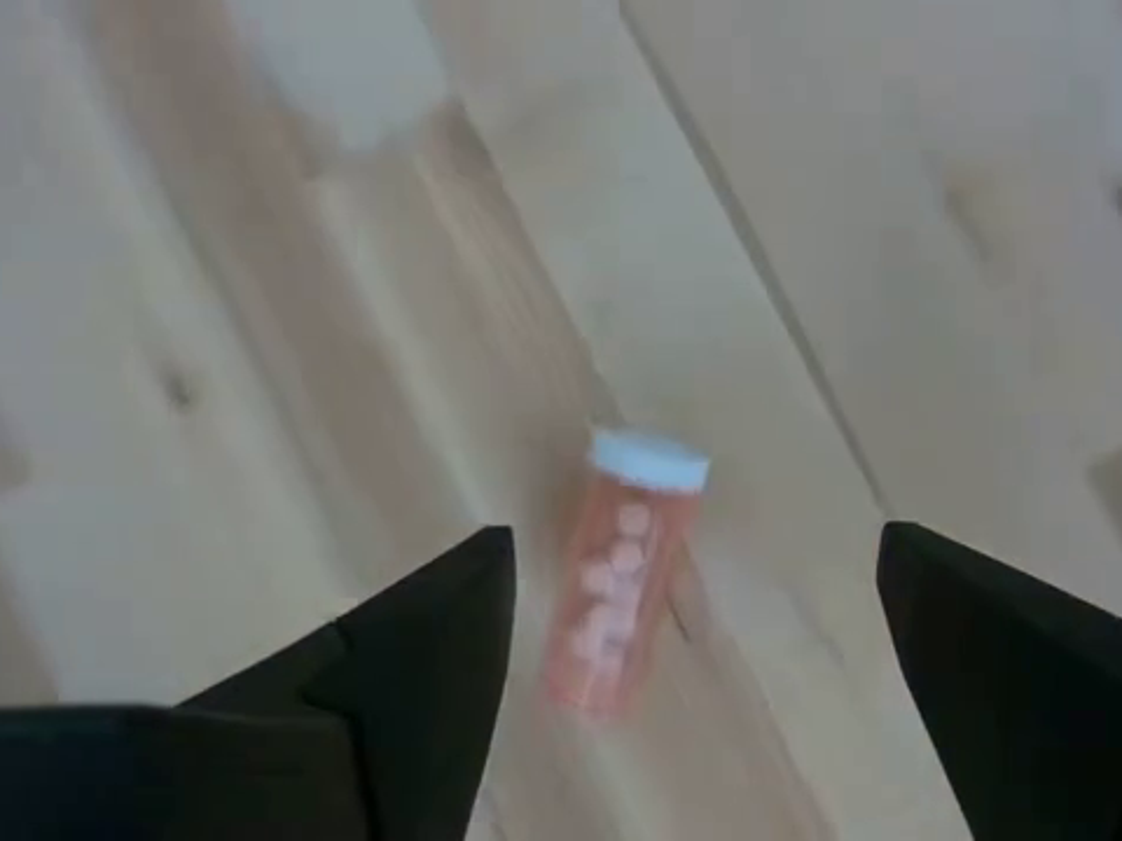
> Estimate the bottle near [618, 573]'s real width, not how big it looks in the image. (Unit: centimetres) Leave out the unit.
2.8
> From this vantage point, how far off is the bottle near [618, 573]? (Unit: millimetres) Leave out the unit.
185
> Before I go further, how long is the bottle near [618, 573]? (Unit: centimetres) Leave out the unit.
7.1
